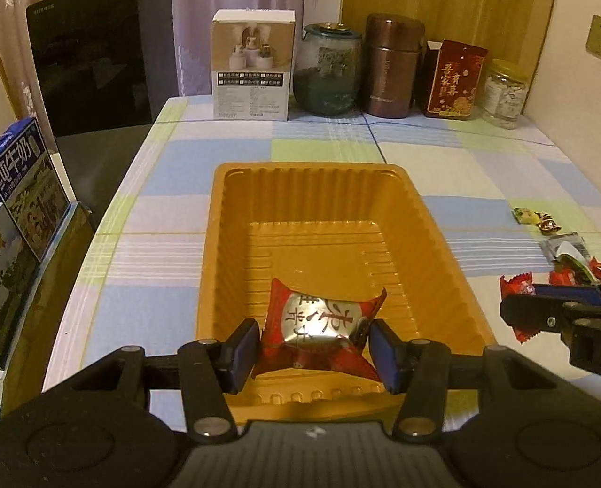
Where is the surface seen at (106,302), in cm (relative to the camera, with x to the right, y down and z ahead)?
(-19.3, 5.8, 30.8)

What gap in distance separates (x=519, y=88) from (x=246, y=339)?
29.90 inches

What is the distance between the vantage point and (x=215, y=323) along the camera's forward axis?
233 mm

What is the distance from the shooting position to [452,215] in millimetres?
432

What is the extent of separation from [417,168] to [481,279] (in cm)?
22.0

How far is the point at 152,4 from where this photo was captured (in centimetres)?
63.3

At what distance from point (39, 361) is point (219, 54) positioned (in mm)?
741

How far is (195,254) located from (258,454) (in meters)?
0.326

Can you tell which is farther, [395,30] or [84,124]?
[84,124]

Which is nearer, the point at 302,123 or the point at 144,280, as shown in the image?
the point at 144,280

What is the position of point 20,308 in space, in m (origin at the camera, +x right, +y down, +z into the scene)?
(-0.605, 0.140, 0.569)

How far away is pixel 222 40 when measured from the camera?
481 millimetres

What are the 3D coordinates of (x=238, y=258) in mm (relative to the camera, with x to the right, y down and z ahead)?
(-60, 13, 335)

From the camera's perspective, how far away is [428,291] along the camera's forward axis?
0.305m

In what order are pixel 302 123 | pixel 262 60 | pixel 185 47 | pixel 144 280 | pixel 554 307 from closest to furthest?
pixel 554 307 < pixel 144 280 < pixel 262 60 < pixel 302 123 < pixel 185 47

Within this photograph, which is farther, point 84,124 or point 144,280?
point 84,124

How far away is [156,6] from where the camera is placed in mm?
662

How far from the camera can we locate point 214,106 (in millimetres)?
565

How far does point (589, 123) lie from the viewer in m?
0.515

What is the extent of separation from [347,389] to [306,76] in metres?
0.518

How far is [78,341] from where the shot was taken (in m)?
0.274

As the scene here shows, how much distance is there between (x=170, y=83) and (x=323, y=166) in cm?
72.2

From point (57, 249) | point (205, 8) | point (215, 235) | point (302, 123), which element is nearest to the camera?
point (215, 235)
